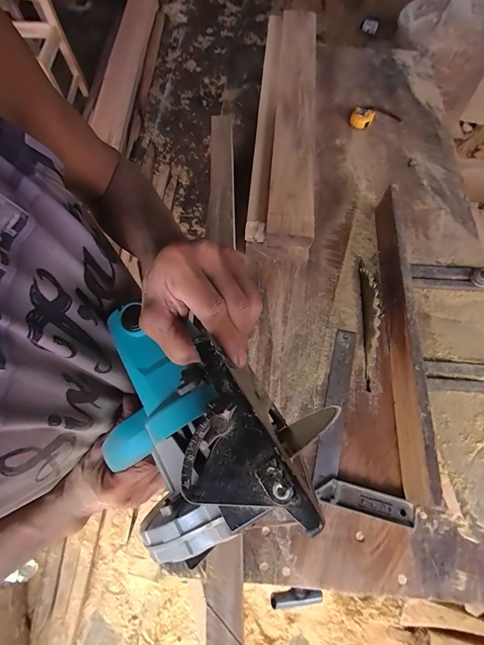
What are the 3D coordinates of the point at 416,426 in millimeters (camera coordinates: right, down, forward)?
(310, 185, 546)

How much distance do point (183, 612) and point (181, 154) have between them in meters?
2.386

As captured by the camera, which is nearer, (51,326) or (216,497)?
(216,497)

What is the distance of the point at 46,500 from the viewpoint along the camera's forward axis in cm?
33.3

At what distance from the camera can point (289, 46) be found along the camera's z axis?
97.3cm

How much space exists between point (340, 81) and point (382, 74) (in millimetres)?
134

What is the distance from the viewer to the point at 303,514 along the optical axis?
0.533 feet

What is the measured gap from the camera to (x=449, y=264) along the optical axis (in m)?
0.751

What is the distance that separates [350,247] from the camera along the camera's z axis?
2.572 ft

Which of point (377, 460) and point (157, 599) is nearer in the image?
point (377, 460)

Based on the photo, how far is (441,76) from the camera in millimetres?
1373

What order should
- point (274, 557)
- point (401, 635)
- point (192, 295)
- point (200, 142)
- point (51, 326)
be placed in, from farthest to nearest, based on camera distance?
point (200, 142) > point (401, 635) > point (274, 557) > point (51, 326) > point (192, 295)

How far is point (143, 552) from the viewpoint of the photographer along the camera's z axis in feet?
4.011

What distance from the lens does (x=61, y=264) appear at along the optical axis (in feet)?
0.786

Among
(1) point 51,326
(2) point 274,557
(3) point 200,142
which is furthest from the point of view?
(3) point 200,142

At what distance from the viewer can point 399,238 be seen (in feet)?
2.196

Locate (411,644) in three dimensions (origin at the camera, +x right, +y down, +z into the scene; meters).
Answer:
(0.611, 1.166, 1.107)

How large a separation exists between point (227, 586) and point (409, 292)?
588mm

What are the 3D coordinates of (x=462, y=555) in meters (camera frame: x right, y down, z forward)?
(0.390, 0.411, 0.540)

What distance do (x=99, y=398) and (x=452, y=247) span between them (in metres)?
0.859

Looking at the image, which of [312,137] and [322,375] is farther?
[312,137]

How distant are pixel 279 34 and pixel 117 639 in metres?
2.215

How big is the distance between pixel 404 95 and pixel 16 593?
86.48 inches
